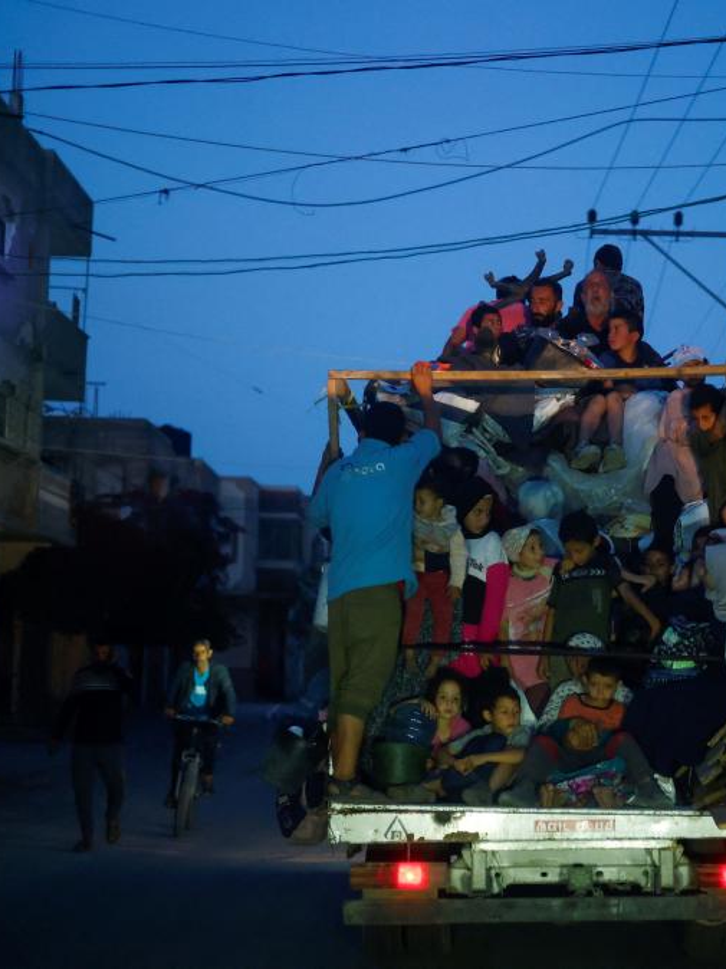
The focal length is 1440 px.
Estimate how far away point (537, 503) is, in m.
8.797
